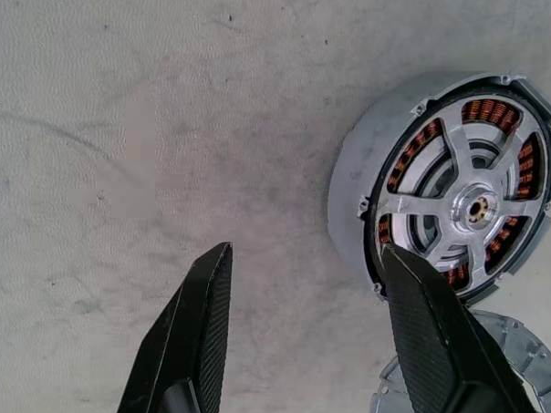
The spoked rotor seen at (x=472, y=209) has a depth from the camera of 15.0 cm.
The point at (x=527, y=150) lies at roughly 15.7 cm from the camera.
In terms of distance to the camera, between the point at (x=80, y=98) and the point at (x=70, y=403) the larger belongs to the point at (x=70, y=403).
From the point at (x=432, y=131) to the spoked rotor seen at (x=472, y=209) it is 4.0 cm.
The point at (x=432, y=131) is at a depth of 13.4 cm.
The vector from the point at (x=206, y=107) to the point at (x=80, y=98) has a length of 4.0 cm.
